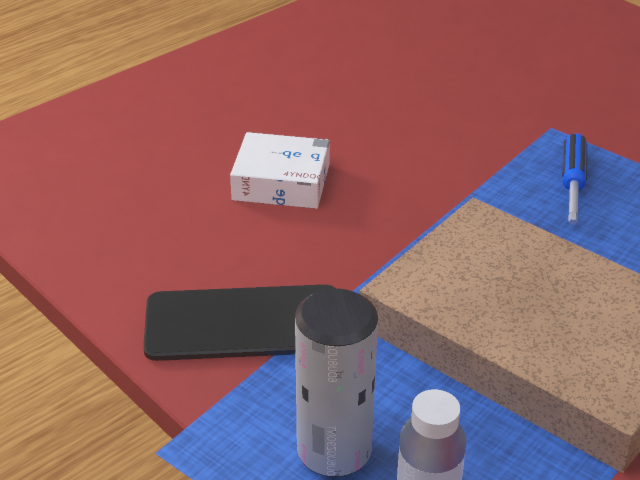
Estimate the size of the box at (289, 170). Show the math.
True size ~ 8.5 cm
Edge pixels: (234, 165), (326, 174)
Apparent size = sqrt((326 - 234)**2 + (174 - 165)**2) = 92 px
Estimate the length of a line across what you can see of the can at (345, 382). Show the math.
True size ~ 5.1 cm
Edge pixels: (296, 382), (374, 382)
Apparent size = 374 - 296 = 78 px
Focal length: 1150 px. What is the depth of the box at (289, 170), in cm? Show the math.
Distance from the camera = focal length * true size / apparent size = 1150 * 8.5 / 92 = 106.2 cm
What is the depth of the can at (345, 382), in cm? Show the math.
Distance from the camera = focal length * true size / apparent size = 1150 * 5.1 / 78 = 75.2 cm
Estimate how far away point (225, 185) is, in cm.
106.5
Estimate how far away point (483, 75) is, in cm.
122.2
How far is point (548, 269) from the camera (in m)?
0.912
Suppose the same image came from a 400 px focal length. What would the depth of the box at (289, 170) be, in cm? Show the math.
Distance from the camera = focal length * true size / apparent size = 400 * 8.5 / 92 = 37.0 cm
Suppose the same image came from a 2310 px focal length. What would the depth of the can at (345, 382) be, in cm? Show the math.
Distance from the camera = focal length * true size / apparent size = 2310 * 5.1 / 78 = 151.0 cm
